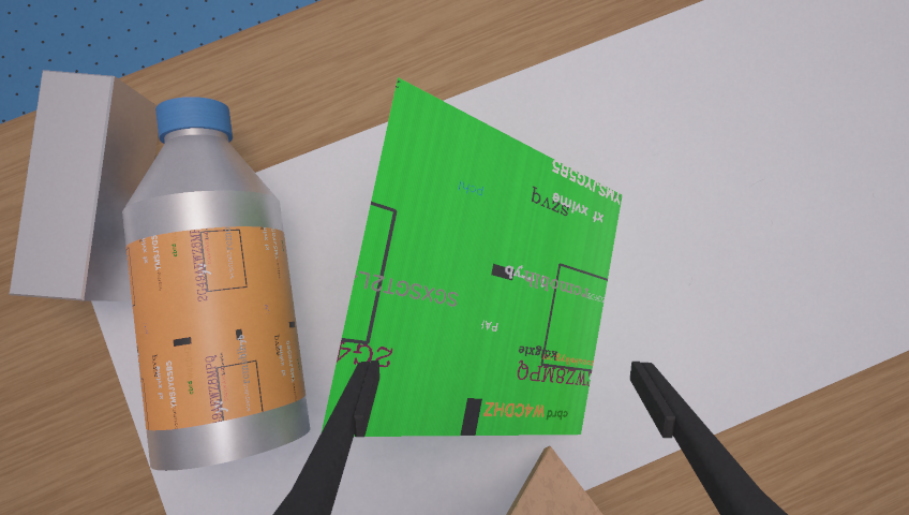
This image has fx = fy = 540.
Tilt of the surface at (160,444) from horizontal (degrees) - 33 deg
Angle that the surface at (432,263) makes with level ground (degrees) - 40 deg
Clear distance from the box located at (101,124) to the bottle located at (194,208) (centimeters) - 1.1 centimeters
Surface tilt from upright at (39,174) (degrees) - 90 deg
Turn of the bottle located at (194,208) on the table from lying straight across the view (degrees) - 81 deg
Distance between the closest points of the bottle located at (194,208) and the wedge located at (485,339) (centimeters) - 2.0 centimeters
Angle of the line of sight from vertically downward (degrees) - 5 deg
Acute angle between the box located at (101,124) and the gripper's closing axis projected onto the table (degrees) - 86 deg
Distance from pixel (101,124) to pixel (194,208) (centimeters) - 6.8 centimeters
